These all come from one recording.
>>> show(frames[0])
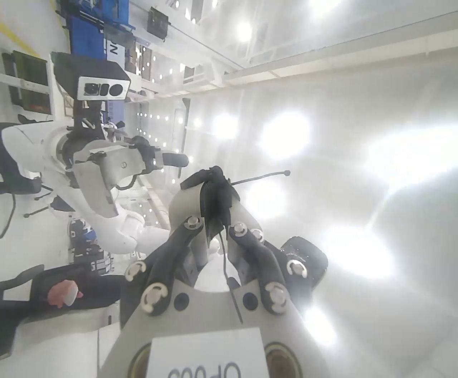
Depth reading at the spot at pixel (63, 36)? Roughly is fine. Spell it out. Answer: three hundred seventy-four centimetres
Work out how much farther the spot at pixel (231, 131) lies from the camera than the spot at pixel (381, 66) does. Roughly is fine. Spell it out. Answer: two hundred seventeen centimetres
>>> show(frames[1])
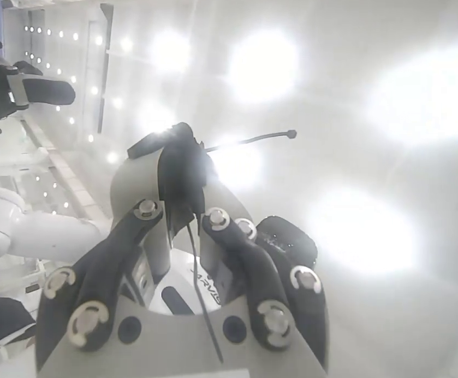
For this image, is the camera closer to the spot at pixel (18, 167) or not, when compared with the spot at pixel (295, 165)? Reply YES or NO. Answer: NO
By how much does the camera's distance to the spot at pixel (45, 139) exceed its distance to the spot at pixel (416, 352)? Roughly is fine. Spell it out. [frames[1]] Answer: one hundred eighty-two centimetres
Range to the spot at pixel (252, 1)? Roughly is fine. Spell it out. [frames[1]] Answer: four hundred three centimetres
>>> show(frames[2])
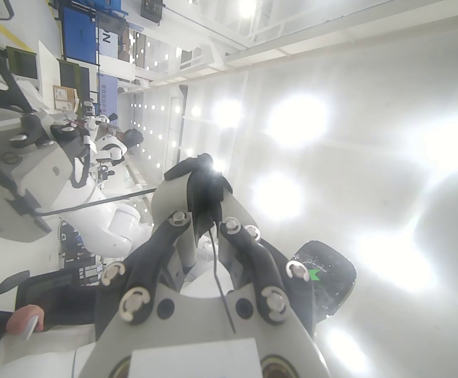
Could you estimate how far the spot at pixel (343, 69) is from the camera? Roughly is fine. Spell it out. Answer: three hundred eighty centimetres
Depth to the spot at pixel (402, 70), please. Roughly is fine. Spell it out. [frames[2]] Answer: three hundred thirty-two centimetres
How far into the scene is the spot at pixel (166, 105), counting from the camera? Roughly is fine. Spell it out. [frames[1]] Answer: five hundred twelve centimetres
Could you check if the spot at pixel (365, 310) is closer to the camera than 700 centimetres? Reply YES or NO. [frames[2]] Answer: YES
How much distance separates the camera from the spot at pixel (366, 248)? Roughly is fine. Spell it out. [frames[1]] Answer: four hundred thirty centimetres
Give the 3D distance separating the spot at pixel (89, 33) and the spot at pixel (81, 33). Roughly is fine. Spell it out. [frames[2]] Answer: sixteen centimetres
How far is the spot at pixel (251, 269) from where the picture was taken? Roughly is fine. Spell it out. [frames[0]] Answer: eight centimetres
